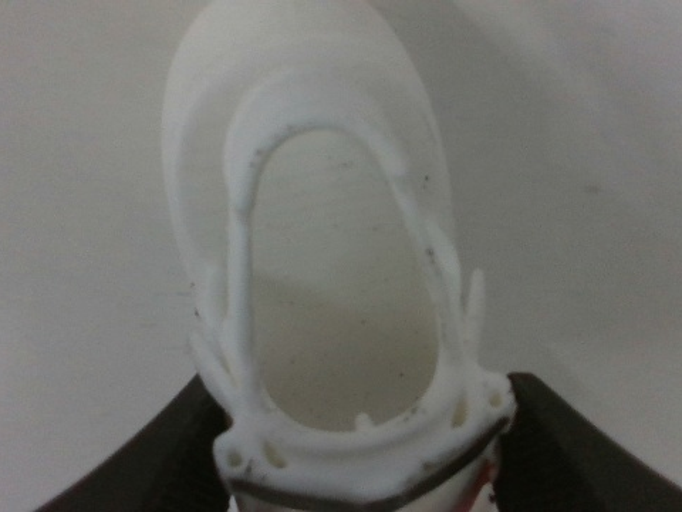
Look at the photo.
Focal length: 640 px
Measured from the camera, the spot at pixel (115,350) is 14.3 cm away.
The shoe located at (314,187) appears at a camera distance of 12.9 cm.
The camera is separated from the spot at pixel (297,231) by 13.1 cm.
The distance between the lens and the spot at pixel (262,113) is 12.3 cm.
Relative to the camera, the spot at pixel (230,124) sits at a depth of 12.5 cm.
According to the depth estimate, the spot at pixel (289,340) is 13.5 cm from the camera.
